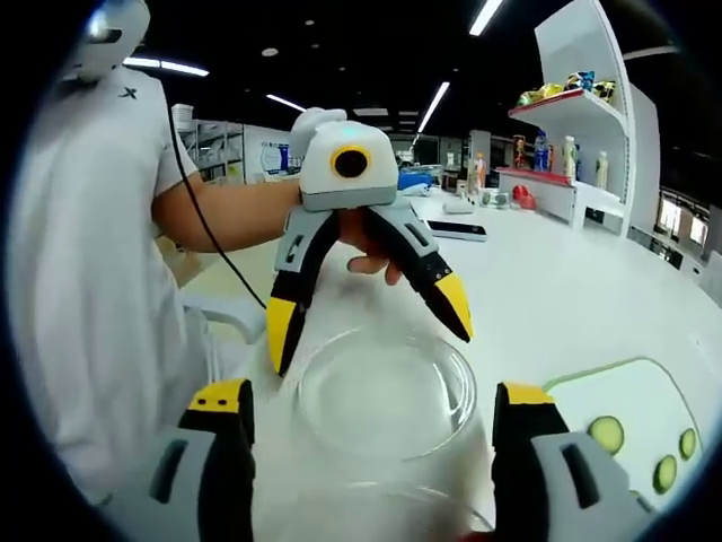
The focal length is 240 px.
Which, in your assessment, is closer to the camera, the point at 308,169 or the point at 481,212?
the point at 308,169

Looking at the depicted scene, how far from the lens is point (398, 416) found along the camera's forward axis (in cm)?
12.1

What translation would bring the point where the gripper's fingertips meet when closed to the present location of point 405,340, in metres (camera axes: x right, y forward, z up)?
(0.013, 0.056, 0.002)

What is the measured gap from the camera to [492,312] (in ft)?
0.689

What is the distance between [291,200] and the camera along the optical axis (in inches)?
9.99

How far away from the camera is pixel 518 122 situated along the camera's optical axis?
3.958m

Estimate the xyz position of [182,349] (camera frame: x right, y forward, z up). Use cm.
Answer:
(-20.5, 18.5, -8.2)

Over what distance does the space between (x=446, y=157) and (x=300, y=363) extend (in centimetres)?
636.0

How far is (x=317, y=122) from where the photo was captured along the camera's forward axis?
0.506 feet

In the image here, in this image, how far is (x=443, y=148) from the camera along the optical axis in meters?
5.357

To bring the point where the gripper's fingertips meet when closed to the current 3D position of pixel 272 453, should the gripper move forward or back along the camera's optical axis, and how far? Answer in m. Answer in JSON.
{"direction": "back", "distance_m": 0.035}

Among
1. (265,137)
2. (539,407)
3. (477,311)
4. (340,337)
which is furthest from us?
(265,137)

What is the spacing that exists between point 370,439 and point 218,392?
8.1 cm

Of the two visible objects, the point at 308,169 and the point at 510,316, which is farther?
the point at 510,316

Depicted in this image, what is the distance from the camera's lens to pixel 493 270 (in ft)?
0.975

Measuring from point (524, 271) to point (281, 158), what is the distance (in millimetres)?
6449

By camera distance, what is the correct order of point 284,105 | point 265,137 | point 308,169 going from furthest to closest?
1. point 265,137
2. point 284,105
3. point 308,169

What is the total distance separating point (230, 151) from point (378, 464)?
550.4 centimetres

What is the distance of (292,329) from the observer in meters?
0.141

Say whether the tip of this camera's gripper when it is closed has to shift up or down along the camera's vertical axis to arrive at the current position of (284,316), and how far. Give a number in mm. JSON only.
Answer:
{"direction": "up", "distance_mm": 28}

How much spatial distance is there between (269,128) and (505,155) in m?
5.917

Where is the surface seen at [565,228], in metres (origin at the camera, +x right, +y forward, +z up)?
(0.596, 0.562, 0.136)

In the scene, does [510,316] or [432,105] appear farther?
[432,105]

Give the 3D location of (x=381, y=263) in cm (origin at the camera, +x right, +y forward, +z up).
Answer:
(0.7, 22.6, 0.8)

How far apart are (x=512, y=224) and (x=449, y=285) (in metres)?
0.527

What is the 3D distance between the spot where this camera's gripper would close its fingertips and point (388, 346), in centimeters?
5.0

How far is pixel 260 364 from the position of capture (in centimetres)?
15.5
